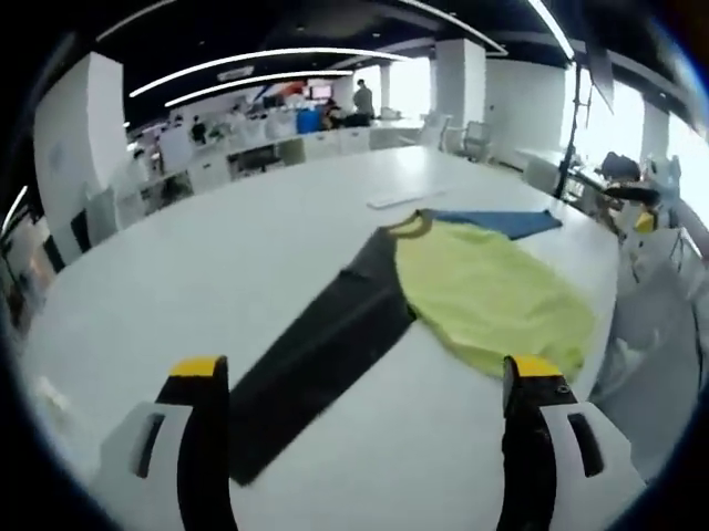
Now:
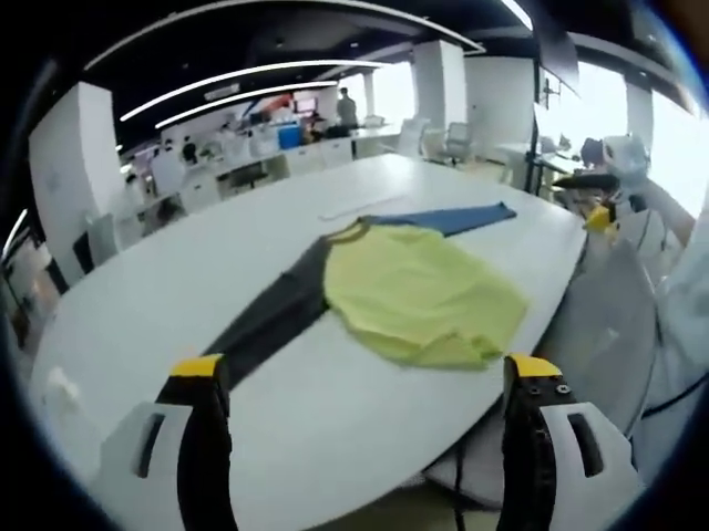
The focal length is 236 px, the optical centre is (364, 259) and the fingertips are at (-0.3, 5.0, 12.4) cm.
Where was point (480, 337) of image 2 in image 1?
[573, 350]
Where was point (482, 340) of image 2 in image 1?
[575, 352]
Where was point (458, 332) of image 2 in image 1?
[552, 345]
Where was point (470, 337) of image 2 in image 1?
[565, 350]
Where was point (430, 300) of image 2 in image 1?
[518, 309]
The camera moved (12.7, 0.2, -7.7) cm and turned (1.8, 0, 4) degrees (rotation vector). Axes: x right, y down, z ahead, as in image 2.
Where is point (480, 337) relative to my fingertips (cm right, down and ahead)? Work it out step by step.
In image 1: (573, 350)
Lens distortion: too large to triangulate
Depth: about 28.4 cm
Right of the camera: about 16.0 cm
Down from the camera: about 10.8 cm
From the fingertips = (right, down, depth) - fingertips = (16.0, 10.8, 28.4) - (-0.3, 5.0, 12.4) = (16.3, 5.8, 16.0) cm
Between the fingers? no
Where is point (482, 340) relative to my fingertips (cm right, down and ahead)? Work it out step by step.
In image 1: (575, 352)
Lens distortion: too large to triangulate
Depth: about 28.0 cm
Right of the camera: about 16.2 cm
Down from the camera: about 11.0 cm
From the fingertips = (right, down, depth) - fingertips = (16.2, 11.0, 28.0) - (-0.3, 5.0, 12.4) = (16.5, 6.0, 15.6) cm
Between the fingers? no
